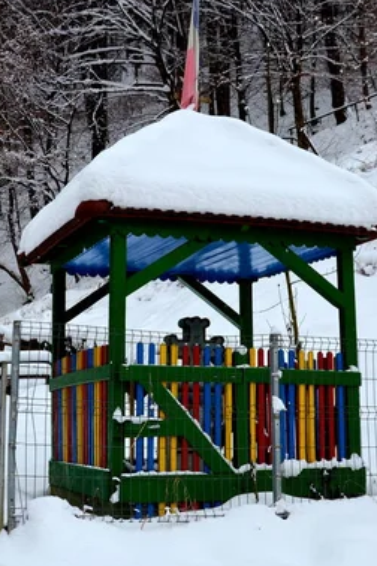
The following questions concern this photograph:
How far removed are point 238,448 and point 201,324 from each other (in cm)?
193

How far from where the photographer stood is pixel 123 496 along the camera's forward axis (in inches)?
269

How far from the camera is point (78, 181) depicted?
714 centimetres

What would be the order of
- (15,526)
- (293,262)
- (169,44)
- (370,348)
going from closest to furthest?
1. (15,526)
2. (293,262)
3. (370,348)
4. (169,44)

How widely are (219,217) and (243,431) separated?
185 cm

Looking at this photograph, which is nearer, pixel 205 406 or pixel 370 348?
pixel 205 406

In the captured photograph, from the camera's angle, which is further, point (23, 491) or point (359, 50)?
point (359, 50)

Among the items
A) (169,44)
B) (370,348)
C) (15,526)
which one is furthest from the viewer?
(169,44)

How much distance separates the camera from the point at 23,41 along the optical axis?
82.9ft

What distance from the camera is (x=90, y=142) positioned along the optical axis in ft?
97.1

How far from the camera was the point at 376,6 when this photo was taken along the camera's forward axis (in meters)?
22.9

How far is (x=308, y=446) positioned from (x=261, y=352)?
948mm

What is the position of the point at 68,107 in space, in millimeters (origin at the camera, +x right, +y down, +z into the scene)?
(-3735, -5437, 26934)

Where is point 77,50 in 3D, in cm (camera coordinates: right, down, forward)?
(-354, -738, 2770)

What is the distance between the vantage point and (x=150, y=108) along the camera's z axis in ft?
121

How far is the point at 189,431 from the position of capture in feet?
23.4

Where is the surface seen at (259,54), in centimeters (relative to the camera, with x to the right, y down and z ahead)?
(216, -690, 2643)

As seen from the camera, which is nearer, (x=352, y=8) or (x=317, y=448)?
(x=317, y=448)

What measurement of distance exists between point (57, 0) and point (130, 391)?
21292 millimetres

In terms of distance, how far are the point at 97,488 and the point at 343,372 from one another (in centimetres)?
249

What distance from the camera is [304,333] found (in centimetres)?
1382

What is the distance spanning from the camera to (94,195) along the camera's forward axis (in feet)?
22.4

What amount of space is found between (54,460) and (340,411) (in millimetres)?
2923
